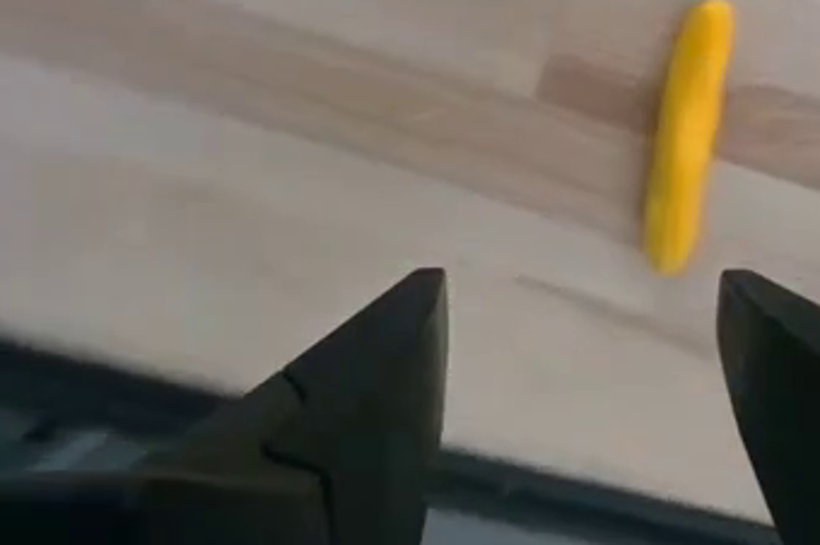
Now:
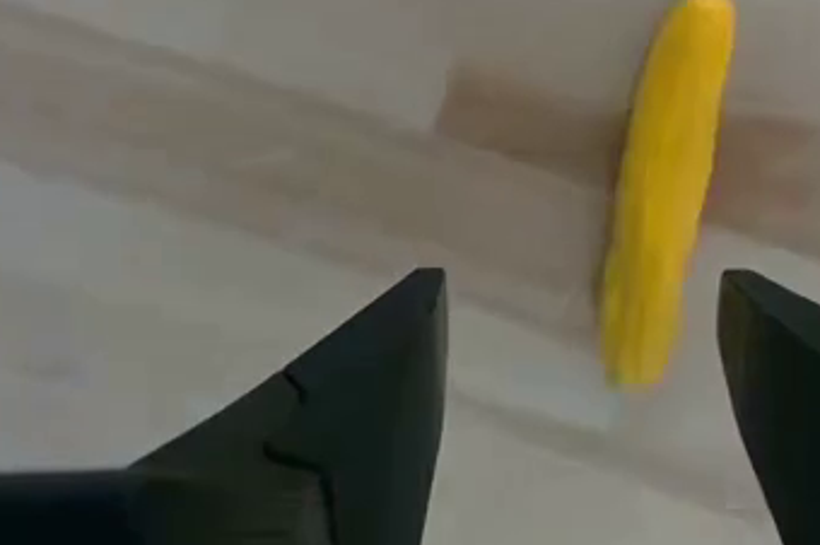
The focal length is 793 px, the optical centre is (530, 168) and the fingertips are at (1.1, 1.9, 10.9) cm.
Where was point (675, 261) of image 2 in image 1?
[693, 185]
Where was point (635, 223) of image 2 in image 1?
[667, 159]
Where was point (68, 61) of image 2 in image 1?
[287, 52]
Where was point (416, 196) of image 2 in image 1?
[519, 142]
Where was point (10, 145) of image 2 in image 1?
[243, 109]
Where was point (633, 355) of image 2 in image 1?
[668, 250]
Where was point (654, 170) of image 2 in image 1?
[680, 123]
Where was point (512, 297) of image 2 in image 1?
[583, 209]
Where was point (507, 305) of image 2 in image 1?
[580, 215]
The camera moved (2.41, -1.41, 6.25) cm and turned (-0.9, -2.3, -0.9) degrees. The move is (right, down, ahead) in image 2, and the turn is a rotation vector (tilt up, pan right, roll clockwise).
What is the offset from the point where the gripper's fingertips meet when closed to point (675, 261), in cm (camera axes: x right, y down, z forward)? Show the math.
Same point in image 1: (693, 185)
Lens distortion: small
Corrected for the turn = (693, 185) rotated by (0.9, 2.3, 0.9) degrees = (726, 175)
Shift in y = 175 - 261 = -86 px
Pixels from centre = 175 - 168 = 7 px
Depth = (focal length * move down - pixels from centre * move ahead) / shift = (793 * (-1.41) - 7 * 6.25) / (-86) = (-1118.13 - 43.75) / (-86) = -1161.88 / (-86) = 13.5 cm
Right of the camera = (x - centre x) * depth / focal length = (675 - 530) * 13.5 / 793 = 2.5 cm
Down from the camera = (y - centre y) * depth / focal length = (261 - 168) * 13.5 / 793 = 1.6 cm
From the fingertips = (right, down, depth) - fingertips = (2.5, 1.6, 13.5) - (1.1, 1.9, 10.9) = (1.4, -0.3, 2.6) cm
Between the fingers? no
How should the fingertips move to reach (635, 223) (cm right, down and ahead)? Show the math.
Same point in image 1: (667, 159)
Lens distortion: small
Corrected for the turn = (667, 159) rotated by (0.9, 2.3, 0.9) degrees = (700, 149)
Shift in y = 149 - 223 = -74 px
Pixels from centre = 149 - 168 = -19 px
Depth = (focal length * move down - pixels from centre * move ahead) / shift = (793 * (-1.41) - (-19) * 6.25) / (-74) = (-1118.13 - (-118.75)) / (-74) = -999.38 / (-74) = 13.5 cm
Right of the camera = (x - centre x) * depth / focal length = (635 - 530) * 13.5 / 793 = 1.8 cm
Down from the camera = (y - centre y) * depth / focal length = (223 - 168) * 13.5 / 793 = 0.9 cm
From the fingertips = (right, down, depth) - fingertips = (1.8, 0.9, 13.5) - (1.1, 1.9, 10.9) = (0.7, -1.0, 2.6) cm
Between the fingers? no
